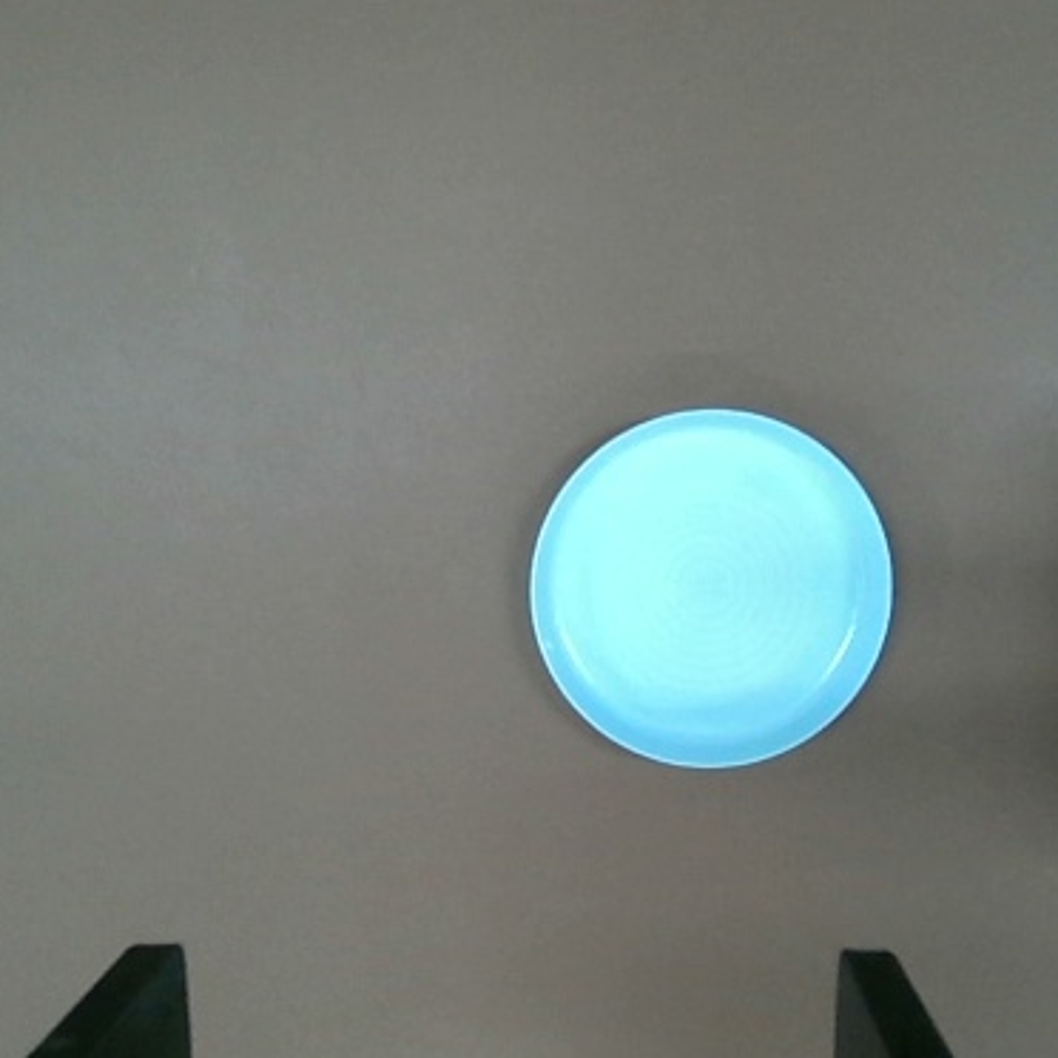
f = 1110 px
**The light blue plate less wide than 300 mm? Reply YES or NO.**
YES.

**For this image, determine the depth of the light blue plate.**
581 mm.

